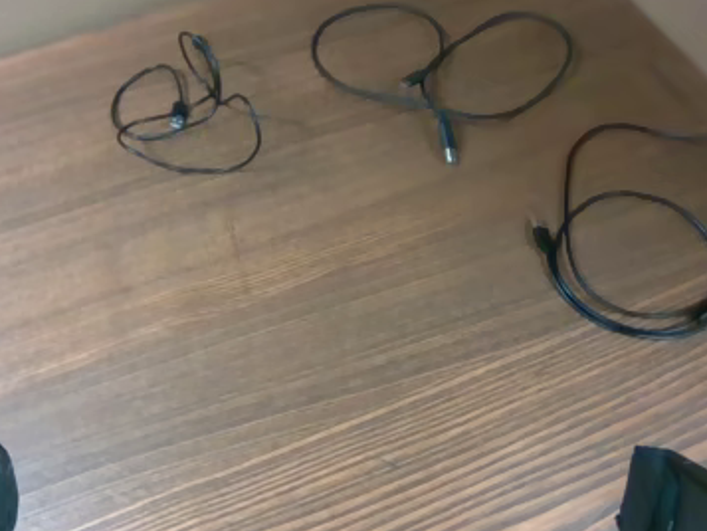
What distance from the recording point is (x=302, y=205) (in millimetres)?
572

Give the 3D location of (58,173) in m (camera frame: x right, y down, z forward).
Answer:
(-0.280, -0.087, 0.593)

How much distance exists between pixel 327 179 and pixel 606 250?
9.76 inches

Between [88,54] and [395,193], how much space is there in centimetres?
37.2

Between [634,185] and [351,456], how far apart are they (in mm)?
343

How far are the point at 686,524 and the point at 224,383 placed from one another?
1.435ft

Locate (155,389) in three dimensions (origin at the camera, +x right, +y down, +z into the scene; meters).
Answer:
(-0.153, 0.095, 0.492)

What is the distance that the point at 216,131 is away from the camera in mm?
614

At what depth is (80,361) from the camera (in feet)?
1.653

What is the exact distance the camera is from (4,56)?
2.217 ft

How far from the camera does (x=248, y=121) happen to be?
2.034ft

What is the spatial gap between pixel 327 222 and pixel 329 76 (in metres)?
0.176

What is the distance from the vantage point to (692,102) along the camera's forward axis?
62.1 cm

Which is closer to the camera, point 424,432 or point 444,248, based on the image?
point 424,432

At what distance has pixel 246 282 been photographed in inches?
21.09

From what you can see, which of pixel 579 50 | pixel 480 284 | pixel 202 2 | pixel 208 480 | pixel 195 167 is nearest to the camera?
pixel 208 480

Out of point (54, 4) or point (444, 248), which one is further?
point (54, 4)

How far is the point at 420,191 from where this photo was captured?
22.72 inches

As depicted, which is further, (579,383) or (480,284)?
(480,284)

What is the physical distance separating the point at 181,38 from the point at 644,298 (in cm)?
52.2

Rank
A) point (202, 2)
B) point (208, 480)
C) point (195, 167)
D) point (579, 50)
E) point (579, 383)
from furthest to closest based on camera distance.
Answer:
point (202, 2) > point (579, 50) > point (195, 167) > point (579, 383) > point (208, 480)

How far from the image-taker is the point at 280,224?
0.562 m

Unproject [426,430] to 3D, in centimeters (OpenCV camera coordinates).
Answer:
(5.3, 12.0, 47.6)
